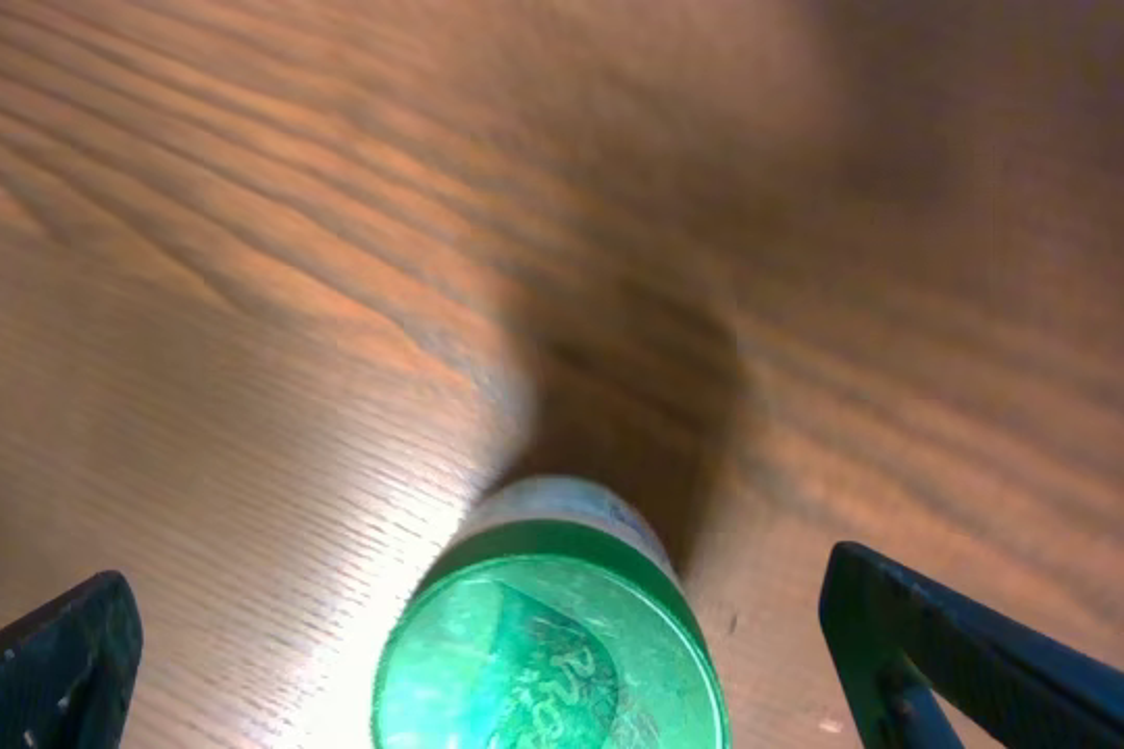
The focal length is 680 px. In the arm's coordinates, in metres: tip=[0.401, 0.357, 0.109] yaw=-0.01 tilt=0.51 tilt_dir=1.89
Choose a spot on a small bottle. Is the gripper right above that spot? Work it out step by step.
Small bottle: pixel (546, 654)
Where the gripper would land: (495, 565)
Gap right in the picture ≈ 0.009 m
Gap up in the picture ≈ -0.015 m
Picture right, in the arm's axes = (cos(yaw), sin(yaw)) = (cos(-0.01), sin(-0.01)) = (1.000, -0.010)
Picture up, in the arm's axes = (-sin(yaw), cos(yaw)) = (0.010, 1.000)
Move = gap right × picture right + gap up × picture up = 0.009 × (1.000, -0.010) + (-0.015) × (0.010, 1.000) = (0.009, -0.015) m
New position = tip + move = (0.401, 0.357) + (0.009, -0.015) = (0.410, 0.342) m
Distance to move = √(0.009² + (-0.015)²) = 0.017 m
Lined up (within 0.02 m)? 0.017 < 0.02, so yes
